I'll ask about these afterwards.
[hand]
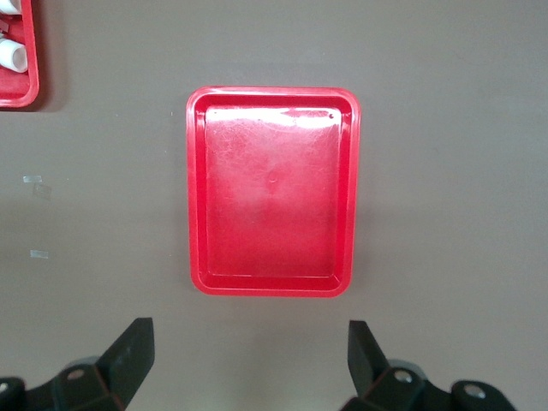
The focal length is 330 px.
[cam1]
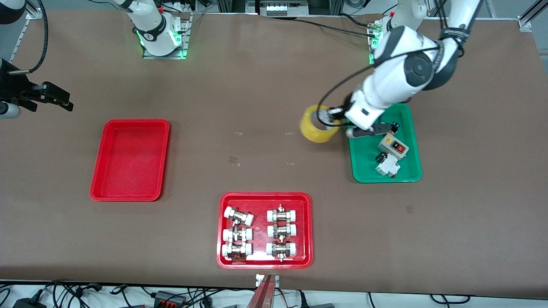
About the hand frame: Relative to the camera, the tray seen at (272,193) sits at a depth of 0.550 m.
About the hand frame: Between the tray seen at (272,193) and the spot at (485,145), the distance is 0.352 m.
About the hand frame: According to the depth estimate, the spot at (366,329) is 0.135 m from the camera.
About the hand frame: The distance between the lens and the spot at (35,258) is 0.578 m.
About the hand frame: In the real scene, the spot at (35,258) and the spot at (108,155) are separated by 0.231 m, point to point.
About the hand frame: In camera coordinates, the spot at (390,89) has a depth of 0.520 m.
